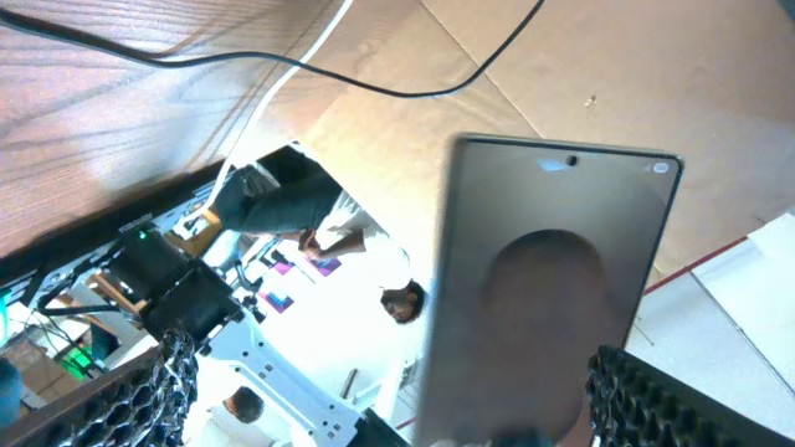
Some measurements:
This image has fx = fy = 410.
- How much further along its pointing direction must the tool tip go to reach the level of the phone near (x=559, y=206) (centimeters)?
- Estimated 4 cm.
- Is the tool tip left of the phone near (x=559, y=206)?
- Yes
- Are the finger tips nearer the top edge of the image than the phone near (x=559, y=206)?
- No.
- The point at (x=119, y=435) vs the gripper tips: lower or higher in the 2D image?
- In the 2D image, the point at (x=119, y=435) appears lower than the gripper tips.
